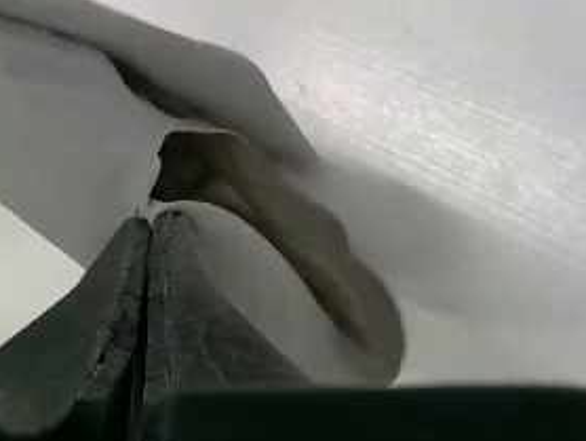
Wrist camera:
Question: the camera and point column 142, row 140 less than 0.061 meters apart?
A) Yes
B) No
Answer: B)

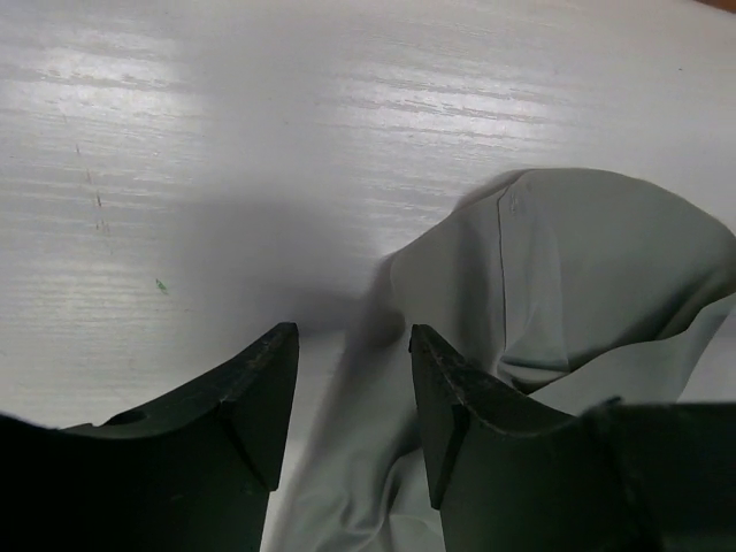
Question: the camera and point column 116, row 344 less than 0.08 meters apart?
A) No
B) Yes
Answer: A)

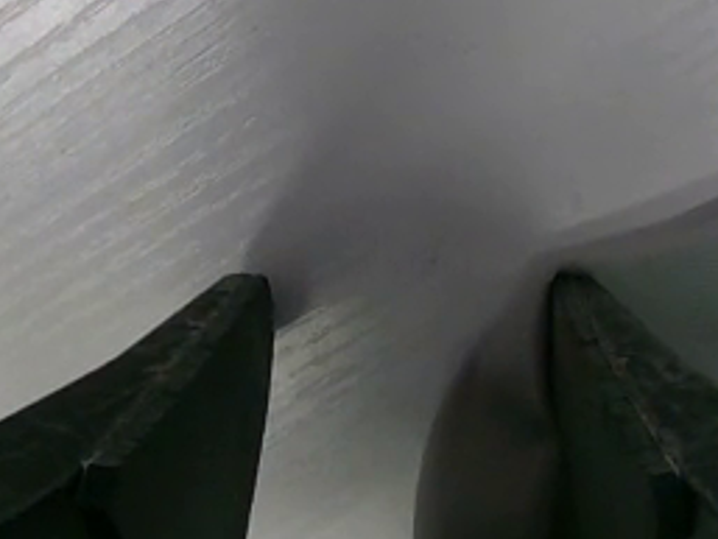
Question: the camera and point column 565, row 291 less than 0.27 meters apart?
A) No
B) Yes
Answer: B)

